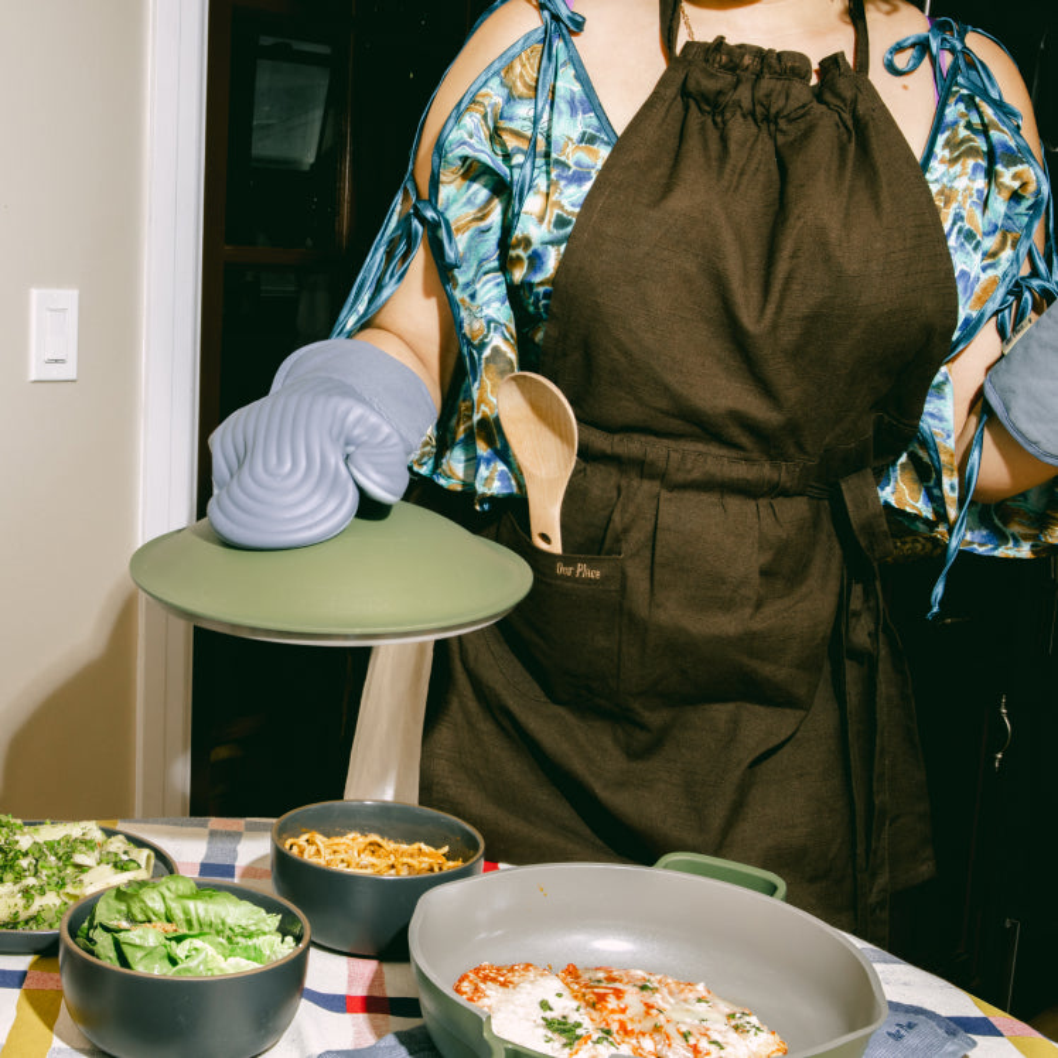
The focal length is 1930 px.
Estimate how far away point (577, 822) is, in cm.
161.1
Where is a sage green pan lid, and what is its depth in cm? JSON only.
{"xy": [338, 582], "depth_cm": 116.6}
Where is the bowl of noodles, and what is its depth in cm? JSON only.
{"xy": [368, 869], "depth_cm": 133.6}
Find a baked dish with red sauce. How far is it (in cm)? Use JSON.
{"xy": [613, 1014], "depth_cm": 122.0}
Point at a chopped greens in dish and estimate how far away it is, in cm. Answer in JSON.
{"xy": [181, 928], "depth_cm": 121.1}
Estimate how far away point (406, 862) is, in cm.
134.5
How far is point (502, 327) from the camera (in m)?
1.556
